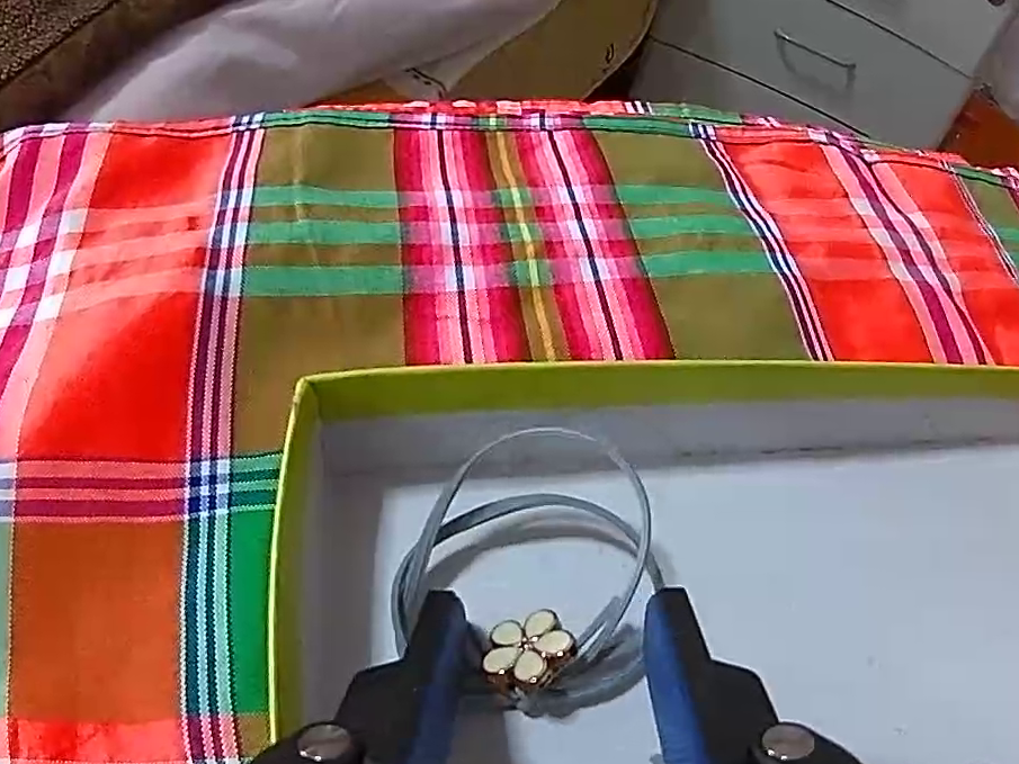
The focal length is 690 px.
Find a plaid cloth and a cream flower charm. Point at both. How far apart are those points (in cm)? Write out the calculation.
Plaid cloth: at (39, 594), depth ~ 11.1 cm
Cream flower charm: at (527, 655), depth ~ 11.9 cm
Difference in the image plane ~ 10.1 cm
Depth difference = 11.9 - 11.1 = 0.8 cm
Straight-line distance = sqrt(difference in the image plane**2 + depth difference**2) = sqrt(10.1**2 + 0.8**2) = 10.1 cm
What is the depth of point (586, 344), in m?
0.171
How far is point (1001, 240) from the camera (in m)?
0.253
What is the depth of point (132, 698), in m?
0.109
